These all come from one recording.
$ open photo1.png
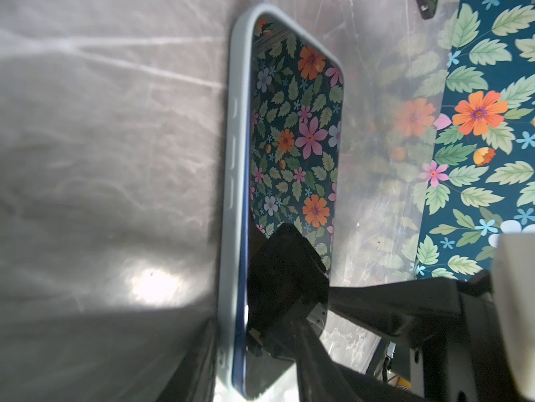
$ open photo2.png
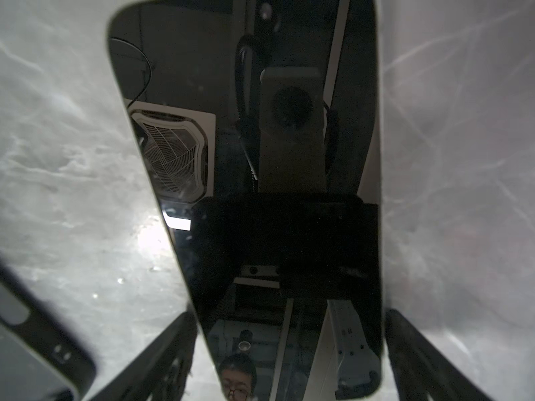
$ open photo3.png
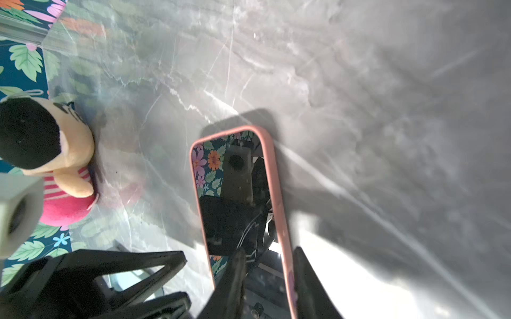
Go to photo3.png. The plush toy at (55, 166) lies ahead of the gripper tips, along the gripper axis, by 16 cm.
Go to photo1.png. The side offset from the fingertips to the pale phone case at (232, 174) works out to 1 cm to the left.
